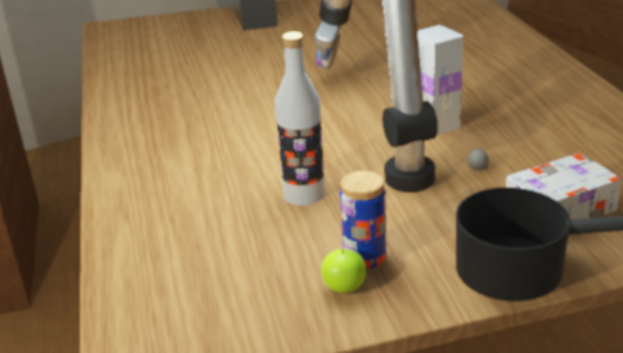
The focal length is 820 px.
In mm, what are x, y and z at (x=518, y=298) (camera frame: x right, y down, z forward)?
(302, 179, 1174)

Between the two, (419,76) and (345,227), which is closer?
(345,227)

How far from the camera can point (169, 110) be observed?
1.811 m

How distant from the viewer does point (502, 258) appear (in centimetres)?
114.2

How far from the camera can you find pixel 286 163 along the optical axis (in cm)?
141.2

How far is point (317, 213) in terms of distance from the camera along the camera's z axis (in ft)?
4.652

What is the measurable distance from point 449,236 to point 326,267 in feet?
0.798

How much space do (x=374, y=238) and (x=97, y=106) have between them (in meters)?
0.872

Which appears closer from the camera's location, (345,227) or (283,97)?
(345,227)

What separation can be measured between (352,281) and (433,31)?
0.616m

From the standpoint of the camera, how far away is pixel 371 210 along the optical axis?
1211 millimetres

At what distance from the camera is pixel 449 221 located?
1368mm

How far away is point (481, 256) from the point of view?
45.71 inches

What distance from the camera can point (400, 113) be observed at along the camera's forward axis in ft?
4.589

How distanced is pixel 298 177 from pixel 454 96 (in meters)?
0.402

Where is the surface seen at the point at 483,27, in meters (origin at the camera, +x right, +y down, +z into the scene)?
(0.461, -0.401, 2.156)
